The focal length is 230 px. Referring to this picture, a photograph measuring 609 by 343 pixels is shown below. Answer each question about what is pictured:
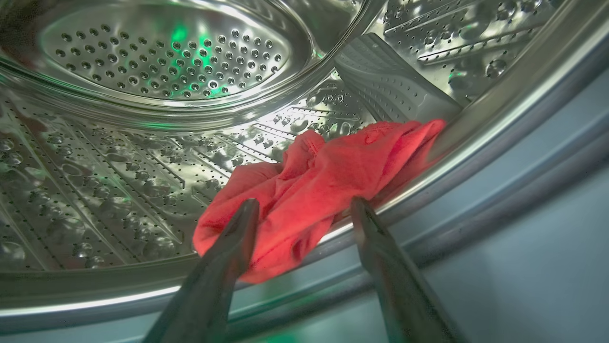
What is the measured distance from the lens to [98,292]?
146 mm

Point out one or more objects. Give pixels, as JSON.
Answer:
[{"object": "ribbed grey paddle", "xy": [389, 85]}, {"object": "crumpled red garment", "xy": [328, 186]}]

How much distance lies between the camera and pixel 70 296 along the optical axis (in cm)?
14.0

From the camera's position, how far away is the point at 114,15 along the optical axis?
0.813 feet

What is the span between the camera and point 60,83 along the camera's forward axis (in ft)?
0.887
